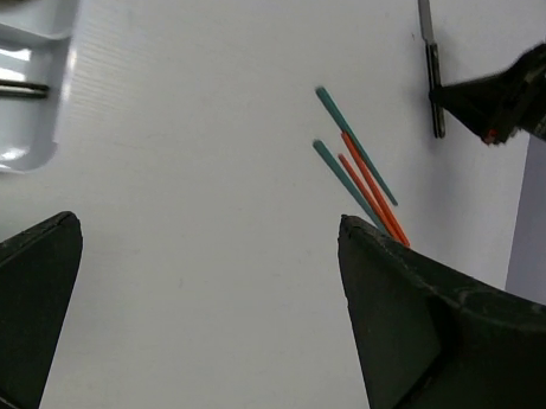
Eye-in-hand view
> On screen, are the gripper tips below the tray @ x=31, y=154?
Yes.
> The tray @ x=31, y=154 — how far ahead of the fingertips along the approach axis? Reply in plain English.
Depth-wise, along the approach, the tray @ x=31, y=154 lies in front of the fingers by 9.8 centimeters.
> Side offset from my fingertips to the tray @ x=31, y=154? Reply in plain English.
Relative to the jaws, the side-to-side position of the tray @ x=31, y=154 is 10.9 centimeters to the left.
